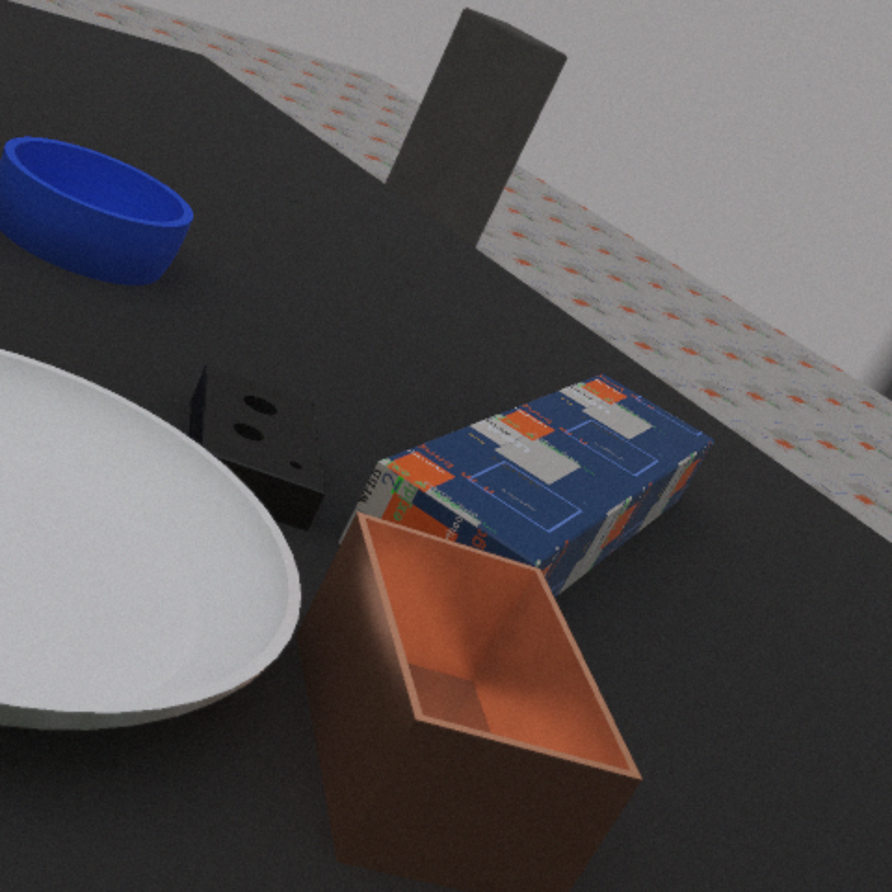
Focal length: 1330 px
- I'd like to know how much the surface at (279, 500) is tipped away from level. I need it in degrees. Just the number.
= 90
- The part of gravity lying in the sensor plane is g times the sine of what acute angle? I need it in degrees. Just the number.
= 70
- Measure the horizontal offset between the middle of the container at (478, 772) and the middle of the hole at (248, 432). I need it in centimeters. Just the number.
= 13
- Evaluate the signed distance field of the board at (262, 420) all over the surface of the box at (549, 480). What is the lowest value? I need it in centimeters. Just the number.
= 1
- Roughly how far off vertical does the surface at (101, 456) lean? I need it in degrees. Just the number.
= 52
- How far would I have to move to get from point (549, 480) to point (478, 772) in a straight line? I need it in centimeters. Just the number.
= 17
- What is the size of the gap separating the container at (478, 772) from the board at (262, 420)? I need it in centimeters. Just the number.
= 6
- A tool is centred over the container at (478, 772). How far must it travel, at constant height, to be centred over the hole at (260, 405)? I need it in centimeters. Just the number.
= 15
